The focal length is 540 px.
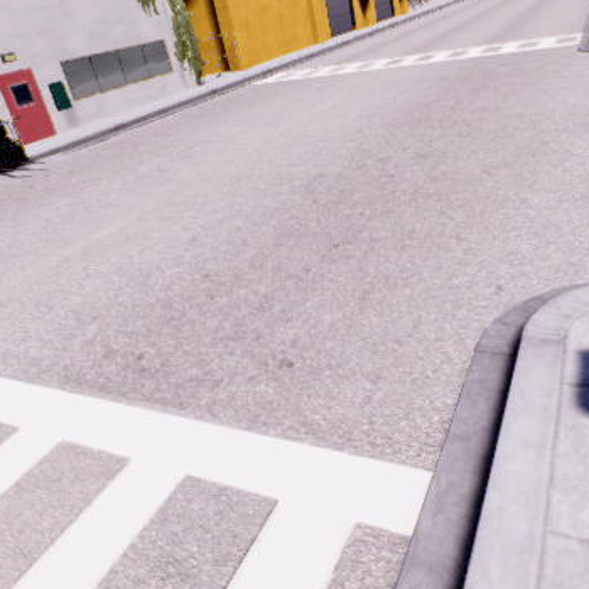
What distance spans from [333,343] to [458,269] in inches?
72.9

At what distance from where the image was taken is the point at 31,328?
279 inches

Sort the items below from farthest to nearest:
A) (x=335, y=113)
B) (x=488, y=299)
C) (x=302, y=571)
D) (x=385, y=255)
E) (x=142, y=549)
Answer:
(x=335, y=113) > (x=385, y=255) > (x=488, y=299) > (x=142, y=549) > (x=302, y=571)

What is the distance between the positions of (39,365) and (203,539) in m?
3.41

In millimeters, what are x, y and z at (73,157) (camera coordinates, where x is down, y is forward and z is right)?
(-4332, 17100, -6851)

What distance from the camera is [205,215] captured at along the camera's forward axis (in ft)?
31.6

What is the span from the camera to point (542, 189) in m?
7.61

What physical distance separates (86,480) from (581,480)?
359 centimetres

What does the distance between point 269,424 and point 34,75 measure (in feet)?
64.4

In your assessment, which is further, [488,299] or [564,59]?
[564,59]

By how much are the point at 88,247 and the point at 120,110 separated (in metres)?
15.7

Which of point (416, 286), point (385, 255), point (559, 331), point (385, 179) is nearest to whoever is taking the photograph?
point (559, 331)

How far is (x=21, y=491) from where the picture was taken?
453 centimetres

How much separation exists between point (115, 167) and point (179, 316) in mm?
9483

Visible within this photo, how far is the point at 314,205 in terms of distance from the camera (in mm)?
8968

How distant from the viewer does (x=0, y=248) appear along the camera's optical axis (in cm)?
1025

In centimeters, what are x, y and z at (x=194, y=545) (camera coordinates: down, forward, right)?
(163, 371, -64)

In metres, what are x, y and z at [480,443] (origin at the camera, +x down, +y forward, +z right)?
(1.03, 3.81, 1.32)

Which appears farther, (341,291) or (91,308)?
(91,308)

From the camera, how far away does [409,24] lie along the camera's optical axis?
42.0 m

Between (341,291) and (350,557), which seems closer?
(350,557)

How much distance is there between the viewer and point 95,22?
843 inches

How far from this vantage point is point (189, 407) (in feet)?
16.4
